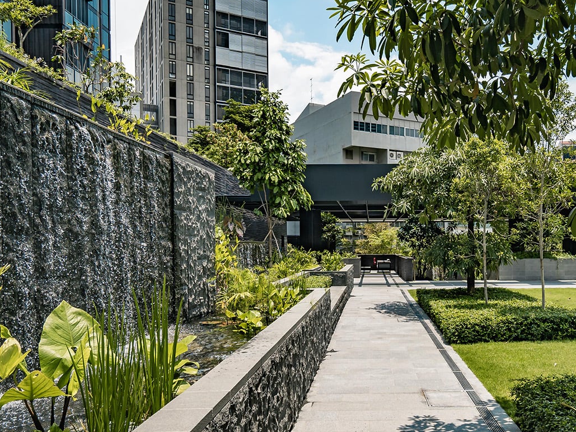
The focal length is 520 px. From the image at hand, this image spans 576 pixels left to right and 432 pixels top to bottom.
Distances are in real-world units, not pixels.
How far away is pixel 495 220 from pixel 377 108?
982 centimetres

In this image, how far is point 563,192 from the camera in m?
10.5

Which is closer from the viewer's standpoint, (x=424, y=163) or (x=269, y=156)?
(x=424, y=163)

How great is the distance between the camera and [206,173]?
934 centimetres

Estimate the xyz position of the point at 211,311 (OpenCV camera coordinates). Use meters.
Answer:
(-1.19, 1.57, 8.66)

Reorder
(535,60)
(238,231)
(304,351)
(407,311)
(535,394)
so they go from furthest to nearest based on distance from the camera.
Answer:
(238,231) → (407,311) → (304,351) → (535,394) → (535,60)

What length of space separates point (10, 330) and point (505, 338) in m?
7.25

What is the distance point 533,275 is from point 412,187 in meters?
11.3

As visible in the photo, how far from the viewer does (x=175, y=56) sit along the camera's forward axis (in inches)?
1766

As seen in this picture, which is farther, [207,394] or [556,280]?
[556,280]

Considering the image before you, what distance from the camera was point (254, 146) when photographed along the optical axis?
663 inches

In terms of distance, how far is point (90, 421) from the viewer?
8.48ft

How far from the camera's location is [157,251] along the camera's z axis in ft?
23.3

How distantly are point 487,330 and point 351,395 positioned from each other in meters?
3.90

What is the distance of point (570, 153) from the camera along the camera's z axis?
33.6ft

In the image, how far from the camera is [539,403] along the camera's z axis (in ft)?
13.2

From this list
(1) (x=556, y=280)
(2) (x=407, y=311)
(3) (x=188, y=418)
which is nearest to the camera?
(3) (x=188, y=418)

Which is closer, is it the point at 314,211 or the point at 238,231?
the point at 238,231

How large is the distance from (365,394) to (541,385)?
1.96 metres

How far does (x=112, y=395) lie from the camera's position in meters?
2.59

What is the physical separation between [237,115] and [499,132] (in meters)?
25.9

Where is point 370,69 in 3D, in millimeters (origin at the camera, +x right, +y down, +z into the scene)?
(623, -1078, 3895)

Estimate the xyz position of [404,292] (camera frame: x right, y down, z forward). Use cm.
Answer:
(389, 256, 1685)
